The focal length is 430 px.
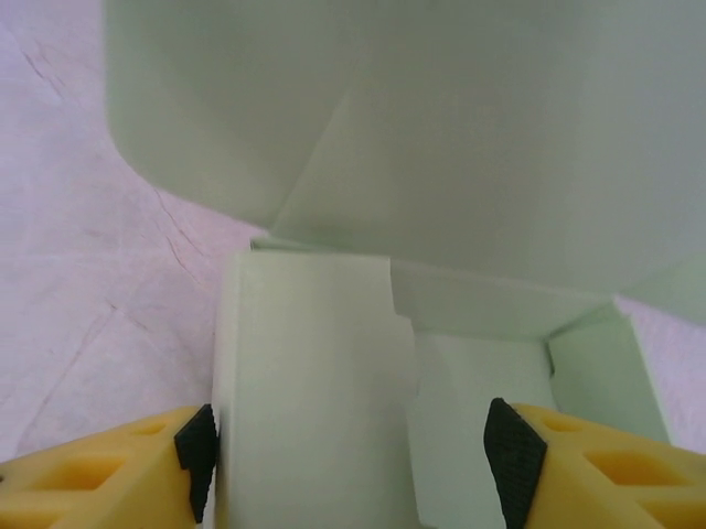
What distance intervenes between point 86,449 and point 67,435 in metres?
0.058

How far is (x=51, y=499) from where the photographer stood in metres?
0.058

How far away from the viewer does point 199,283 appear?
141 millimetres

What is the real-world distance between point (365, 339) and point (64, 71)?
0.131 metres

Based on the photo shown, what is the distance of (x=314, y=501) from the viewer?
0.264 feet

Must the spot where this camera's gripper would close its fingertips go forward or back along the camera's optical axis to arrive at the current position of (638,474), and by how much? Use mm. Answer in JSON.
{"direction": "back", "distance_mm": 25}

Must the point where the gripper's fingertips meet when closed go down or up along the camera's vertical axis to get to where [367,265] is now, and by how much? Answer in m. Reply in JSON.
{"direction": "up", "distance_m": 0.035}

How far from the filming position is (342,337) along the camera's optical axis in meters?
0.094

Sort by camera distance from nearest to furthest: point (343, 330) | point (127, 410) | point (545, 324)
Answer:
point (343, 330) → point (127, 410) → point (545, 324)

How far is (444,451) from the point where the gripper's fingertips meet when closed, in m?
0.086

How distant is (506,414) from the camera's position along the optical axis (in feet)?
0.274

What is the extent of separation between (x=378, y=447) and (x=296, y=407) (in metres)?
0.019

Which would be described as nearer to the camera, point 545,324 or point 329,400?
point 329,400

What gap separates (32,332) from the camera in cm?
11.9

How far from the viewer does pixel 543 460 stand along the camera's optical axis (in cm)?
6.9

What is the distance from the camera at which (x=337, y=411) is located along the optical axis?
3.46 inches

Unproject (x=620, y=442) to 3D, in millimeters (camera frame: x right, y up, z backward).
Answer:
(45, -29, -71)

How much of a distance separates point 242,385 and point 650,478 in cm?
6.9

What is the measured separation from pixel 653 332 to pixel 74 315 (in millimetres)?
275

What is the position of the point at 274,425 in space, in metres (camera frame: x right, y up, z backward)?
(-0.014, -0.031, -0.083)

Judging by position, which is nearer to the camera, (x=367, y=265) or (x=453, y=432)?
(x=367, y=265)

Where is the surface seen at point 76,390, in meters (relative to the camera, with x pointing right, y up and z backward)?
(-0.076, -0.035, -0.120)

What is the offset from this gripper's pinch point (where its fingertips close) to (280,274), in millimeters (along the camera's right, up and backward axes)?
(-16, 33, -2)

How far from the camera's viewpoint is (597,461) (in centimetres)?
6.9

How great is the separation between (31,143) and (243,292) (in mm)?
94

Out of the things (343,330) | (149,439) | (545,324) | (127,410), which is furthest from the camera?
(545,324)

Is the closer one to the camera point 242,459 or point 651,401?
point 242,459
